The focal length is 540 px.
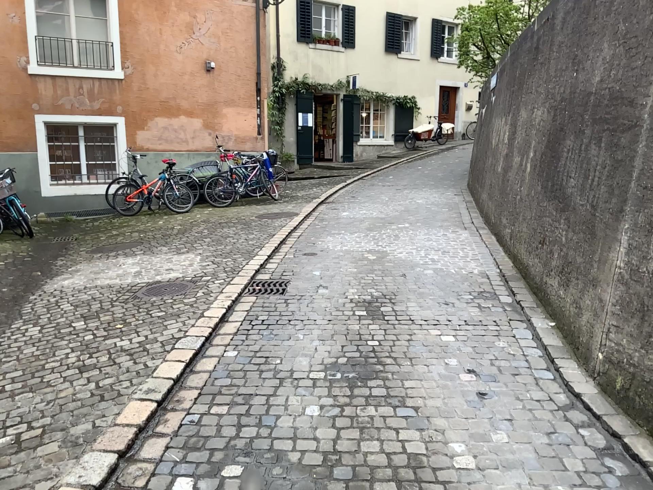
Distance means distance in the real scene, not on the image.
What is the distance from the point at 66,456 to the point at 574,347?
2916 millimetres

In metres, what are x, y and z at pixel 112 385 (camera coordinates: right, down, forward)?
(-1.19, 0.80, 3.08)

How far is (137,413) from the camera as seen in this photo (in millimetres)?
2756

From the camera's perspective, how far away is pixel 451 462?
7.87ft

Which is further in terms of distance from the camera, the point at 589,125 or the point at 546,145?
the point at 546,145

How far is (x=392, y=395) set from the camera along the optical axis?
2961 millimetres

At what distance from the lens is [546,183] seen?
4621 millimetres

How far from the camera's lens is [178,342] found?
3.69 meters

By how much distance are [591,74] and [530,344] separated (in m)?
1.91

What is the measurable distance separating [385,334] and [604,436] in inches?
61.0

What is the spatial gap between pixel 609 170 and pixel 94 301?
4.17 meters

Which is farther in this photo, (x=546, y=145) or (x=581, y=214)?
(x=546, y=145)

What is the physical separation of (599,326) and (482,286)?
1761 mm

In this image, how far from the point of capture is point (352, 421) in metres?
2.72

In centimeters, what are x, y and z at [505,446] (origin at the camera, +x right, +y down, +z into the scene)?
(85, 93, 250)

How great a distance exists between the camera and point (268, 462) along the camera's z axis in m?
2.41

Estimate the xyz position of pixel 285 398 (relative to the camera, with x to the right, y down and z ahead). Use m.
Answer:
(-0.19, 0.84, 2.97)

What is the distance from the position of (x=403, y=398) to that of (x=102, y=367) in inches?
72.6

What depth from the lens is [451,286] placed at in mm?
4855

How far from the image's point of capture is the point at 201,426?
2.71 meters
